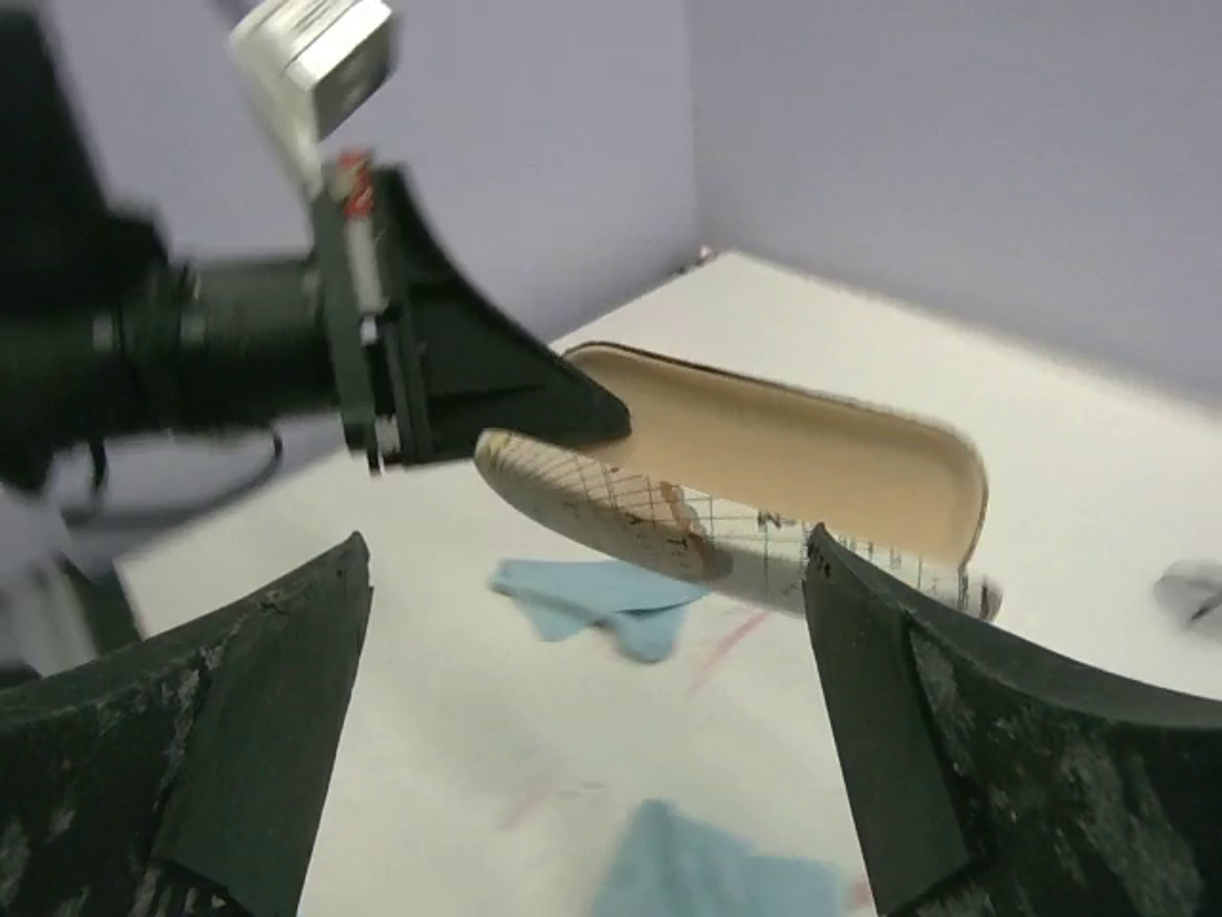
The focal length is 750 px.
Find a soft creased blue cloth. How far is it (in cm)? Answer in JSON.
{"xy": [566, 597], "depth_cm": 50.1}
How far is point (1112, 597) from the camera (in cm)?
45.7
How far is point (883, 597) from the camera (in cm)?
11.0
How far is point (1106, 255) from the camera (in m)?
0.592
